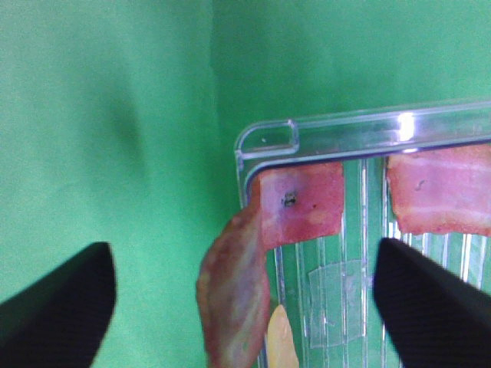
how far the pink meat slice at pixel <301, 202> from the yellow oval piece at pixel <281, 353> around 0.082 m
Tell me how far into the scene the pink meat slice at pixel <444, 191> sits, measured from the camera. around 0.182 m
